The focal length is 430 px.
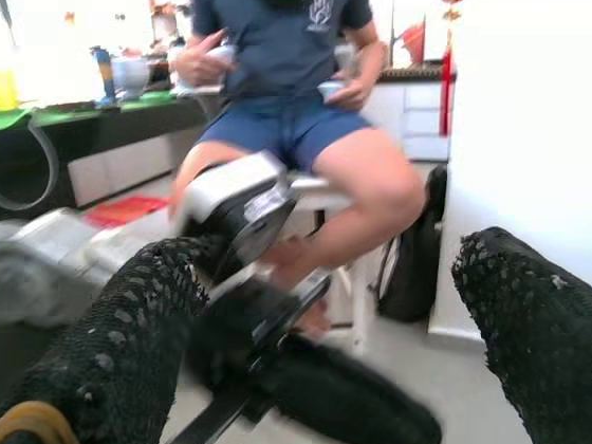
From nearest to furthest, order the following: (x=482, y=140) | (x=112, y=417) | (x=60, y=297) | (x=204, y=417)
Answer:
(x=112, y=417) < (x=204, y=417) < (x=60, y=297) < (x=482, y=140)

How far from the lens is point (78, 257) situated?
0.28 m

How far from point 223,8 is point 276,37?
14.5cm

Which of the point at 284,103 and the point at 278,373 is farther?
the point at 284,103

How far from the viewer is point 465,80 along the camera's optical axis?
35.78 inches

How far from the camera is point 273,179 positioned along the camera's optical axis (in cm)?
19.5

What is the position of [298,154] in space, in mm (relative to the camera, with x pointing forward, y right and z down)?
(1074, 7, -167)

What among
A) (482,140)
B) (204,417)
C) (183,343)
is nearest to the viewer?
(183,343)

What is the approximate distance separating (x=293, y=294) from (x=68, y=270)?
16.5 centimetres

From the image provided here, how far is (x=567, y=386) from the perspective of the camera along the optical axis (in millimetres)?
68

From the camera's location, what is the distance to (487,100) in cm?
91.1

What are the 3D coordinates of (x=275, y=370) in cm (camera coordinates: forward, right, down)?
(18.1, -0.9, 6.3)

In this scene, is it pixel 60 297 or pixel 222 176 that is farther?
pixel 60 297

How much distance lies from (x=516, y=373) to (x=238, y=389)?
5.16 inches

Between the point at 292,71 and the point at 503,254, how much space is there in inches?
42.21

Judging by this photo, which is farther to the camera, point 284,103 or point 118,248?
point 284,103

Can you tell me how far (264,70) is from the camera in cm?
107.8

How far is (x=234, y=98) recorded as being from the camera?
3.699ft

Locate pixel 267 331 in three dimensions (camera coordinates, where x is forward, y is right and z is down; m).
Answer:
(0.185, -0.012, 0.047)

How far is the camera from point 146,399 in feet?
0.23

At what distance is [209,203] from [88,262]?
0.15m

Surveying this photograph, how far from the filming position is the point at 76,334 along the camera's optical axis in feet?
0.22

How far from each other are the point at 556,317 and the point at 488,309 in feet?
0.05
